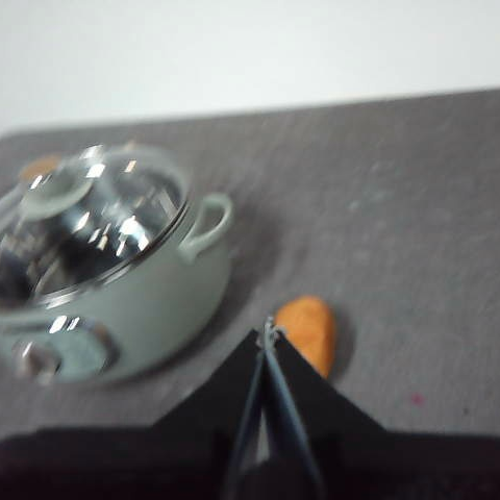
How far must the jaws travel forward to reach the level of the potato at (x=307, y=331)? 8.8 in
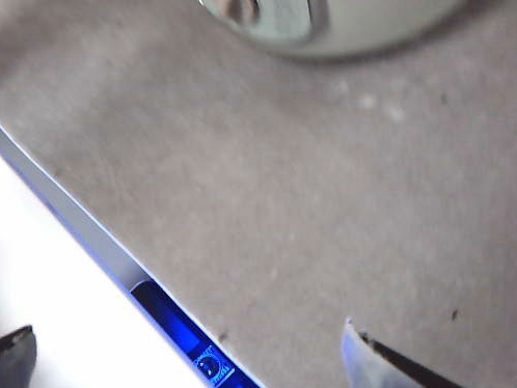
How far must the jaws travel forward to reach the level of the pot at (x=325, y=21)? 9.3 in
